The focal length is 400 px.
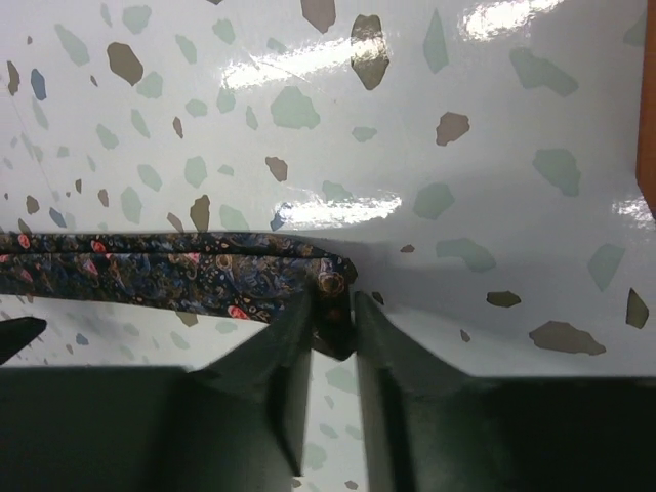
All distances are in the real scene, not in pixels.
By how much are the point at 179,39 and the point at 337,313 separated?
11.9 centimetres

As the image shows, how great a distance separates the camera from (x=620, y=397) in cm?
3.3

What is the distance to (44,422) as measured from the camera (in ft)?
0.10

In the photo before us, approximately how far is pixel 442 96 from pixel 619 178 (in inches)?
2.05

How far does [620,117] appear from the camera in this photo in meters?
0.10

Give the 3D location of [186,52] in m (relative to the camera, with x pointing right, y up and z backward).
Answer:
(-0.057, 0.076, -0.153)

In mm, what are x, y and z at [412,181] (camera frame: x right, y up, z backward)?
(25, 23, -132)

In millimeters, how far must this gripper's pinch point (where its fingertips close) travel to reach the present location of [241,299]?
51

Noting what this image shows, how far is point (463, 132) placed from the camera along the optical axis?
0.387 ft

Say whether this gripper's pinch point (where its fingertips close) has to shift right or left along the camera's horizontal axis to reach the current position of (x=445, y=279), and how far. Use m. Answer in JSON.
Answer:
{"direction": "right", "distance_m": 0.039}

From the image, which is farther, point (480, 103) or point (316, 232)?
point (316, 232)

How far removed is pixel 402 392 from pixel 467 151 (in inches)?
3.23

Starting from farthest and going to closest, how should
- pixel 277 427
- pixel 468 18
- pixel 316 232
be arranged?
pixel 316 232
pixel 468 18
pixel 277 427

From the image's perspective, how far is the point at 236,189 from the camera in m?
0.17

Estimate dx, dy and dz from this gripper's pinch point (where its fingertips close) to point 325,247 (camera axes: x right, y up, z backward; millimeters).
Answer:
(-3, 20, -10)

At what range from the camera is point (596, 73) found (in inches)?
3.86

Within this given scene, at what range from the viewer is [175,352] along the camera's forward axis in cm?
24.7

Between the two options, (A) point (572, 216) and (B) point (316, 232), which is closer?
(A) point (572, 216)

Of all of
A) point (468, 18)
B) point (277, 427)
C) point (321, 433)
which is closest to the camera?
point (277, 427)

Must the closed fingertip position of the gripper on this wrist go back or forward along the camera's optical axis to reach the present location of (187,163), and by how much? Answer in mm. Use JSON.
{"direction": "forward", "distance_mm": 27}

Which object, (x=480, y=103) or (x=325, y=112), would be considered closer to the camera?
(x=480, y=103)

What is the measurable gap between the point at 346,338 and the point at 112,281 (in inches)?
6.07

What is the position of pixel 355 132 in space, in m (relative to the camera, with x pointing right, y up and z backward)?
(0.006, 0.040, -0.134)

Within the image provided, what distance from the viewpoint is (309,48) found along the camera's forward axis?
5.11 inches

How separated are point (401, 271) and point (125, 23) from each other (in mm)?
148

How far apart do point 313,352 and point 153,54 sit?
143 mm

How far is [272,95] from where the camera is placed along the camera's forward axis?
0.14 meters
